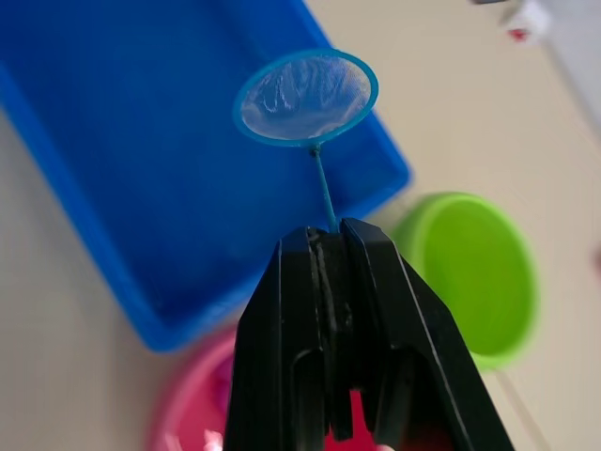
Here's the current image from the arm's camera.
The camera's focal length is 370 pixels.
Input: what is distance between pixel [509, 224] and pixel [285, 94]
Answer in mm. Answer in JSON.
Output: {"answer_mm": 190}
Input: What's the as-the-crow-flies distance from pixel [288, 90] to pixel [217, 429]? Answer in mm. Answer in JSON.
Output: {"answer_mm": 187}
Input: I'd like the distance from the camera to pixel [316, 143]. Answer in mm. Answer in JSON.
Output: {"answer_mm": 179}
